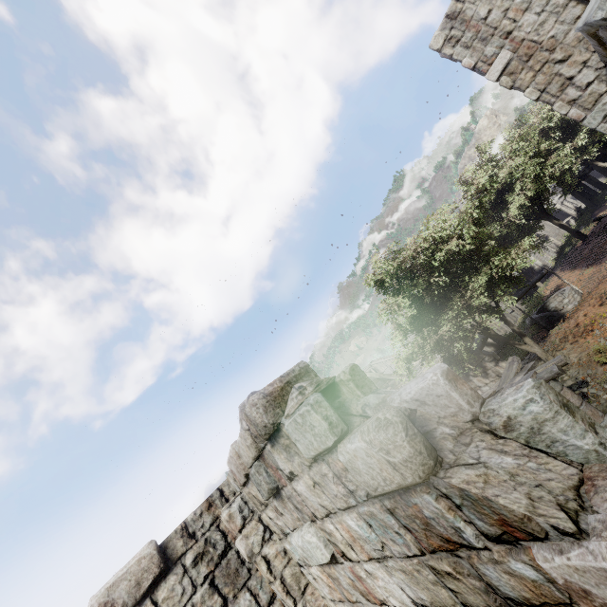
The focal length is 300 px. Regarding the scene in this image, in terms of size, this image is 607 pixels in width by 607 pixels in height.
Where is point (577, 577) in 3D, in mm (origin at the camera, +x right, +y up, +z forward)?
(1162, -1162, 1289)

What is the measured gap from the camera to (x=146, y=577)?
3.80 metres

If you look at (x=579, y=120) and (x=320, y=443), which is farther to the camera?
(x=579, y=120)

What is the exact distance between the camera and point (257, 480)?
11.6 feet

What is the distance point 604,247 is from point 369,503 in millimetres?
19419

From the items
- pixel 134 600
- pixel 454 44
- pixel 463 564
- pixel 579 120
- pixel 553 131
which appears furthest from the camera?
pixel 553 131

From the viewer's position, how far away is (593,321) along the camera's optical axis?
35.0 feet

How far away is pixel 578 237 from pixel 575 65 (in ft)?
47.7

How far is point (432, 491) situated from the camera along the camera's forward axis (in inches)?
69.4

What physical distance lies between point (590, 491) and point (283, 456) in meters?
2.35

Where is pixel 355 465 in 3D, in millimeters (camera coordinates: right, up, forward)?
(356, -1112, 2088)

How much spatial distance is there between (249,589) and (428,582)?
3091 millimetres

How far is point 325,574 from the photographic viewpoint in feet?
11.5

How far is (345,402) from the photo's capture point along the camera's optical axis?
8.57 feet

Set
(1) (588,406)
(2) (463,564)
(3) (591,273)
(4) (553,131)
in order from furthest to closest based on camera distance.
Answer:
(4) (553,131), (3) (591,273), (1) (588,406), (2) (463,564)

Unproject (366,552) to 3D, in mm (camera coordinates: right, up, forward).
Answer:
(541, -2137, 2605)

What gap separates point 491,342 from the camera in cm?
2241

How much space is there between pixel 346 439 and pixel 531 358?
47.8ft

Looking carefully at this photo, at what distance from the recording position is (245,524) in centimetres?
425

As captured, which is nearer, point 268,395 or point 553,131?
point 268,395

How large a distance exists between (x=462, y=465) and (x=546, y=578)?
56 centimetres

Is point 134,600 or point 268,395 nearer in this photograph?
point 268,395

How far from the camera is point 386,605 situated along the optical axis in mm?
2760
